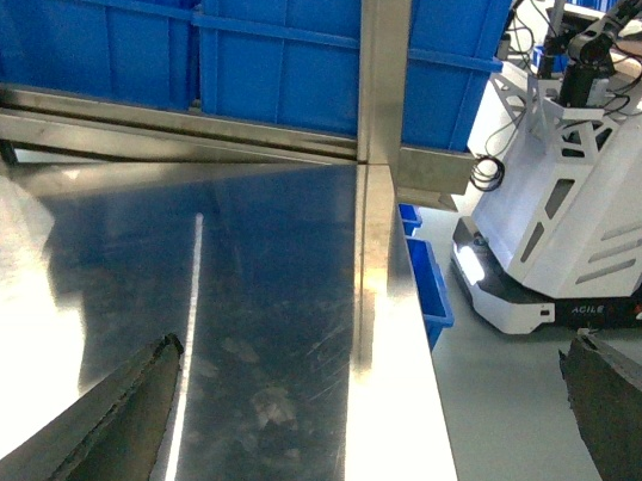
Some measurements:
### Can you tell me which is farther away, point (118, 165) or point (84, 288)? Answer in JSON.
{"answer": "point (118, 165)"}

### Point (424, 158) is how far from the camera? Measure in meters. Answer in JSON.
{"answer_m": 0.793}

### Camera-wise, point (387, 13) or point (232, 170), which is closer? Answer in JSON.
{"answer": "point (387, 13)"}

